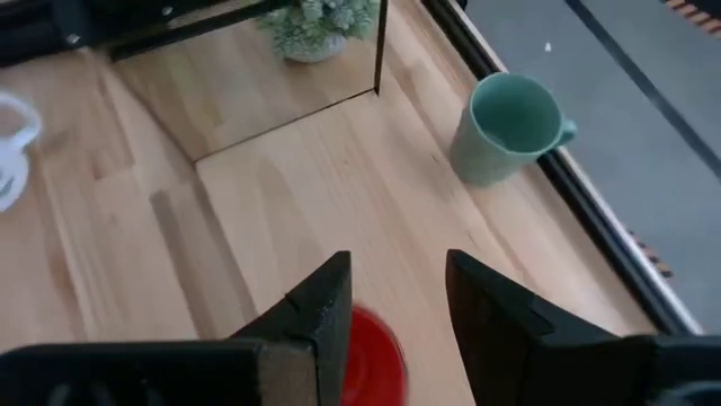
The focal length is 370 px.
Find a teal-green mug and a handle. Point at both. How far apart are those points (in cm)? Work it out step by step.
Teal-green mug: at (514, 125), depth ≈ 37.8 cm
Handle: at (24, 137), depth ≈ 36.9 cm
Gap across the image ≈ 50.2 cm
Depth gap = 37.8 - 36.9 = 0.9 cm
Distance = √(gap across the image² + depth gap²) = √(50.2² + 0.9²) = 50.2 cm
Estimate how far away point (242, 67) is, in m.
0.44
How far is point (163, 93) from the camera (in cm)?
42.1
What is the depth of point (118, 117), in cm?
40.7
